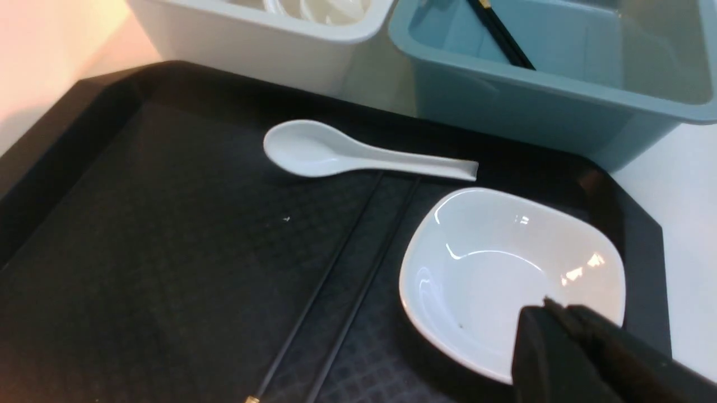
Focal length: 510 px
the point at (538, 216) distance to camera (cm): 34.8
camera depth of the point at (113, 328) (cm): 31.1
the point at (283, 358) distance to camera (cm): 30.4
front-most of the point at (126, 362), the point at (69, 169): point at (126, 362)
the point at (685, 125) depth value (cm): 45.6
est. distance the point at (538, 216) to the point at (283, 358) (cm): 19.2
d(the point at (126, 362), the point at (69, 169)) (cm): 16.2
